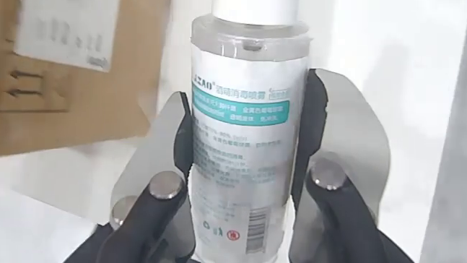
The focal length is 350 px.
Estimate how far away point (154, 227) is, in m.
0.077
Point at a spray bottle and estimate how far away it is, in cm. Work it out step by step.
Location: (249, 93)
Edges: (191, 54), (308, 56)
Apparent size = sqrt((308 - 191)^2 + (56 - 54)^2) = 117 px
Actual size: about 3.7 cm
Depth = focal length * actual size / apparent size = 350 * 3.7 / 117 = 11.1 cm
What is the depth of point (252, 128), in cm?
10.7
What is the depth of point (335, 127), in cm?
9.9
